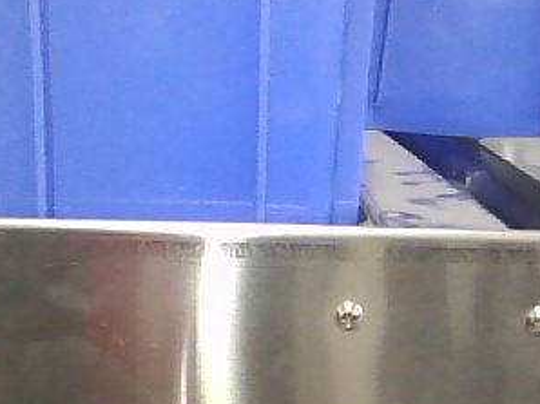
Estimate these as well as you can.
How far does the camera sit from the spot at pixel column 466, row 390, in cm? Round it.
28 centimeters
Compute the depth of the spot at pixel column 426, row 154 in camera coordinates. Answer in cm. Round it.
58 centimeters
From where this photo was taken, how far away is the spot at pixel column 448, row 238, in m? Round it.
0.27 meters
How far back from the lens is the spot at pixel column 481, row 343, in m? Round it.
0.27 meters
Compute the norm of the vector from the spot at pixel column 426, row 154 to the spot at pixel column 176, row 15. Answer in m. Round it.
0.33 meters
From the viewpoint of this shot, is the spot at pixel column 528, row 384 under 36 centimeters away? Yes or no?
yes
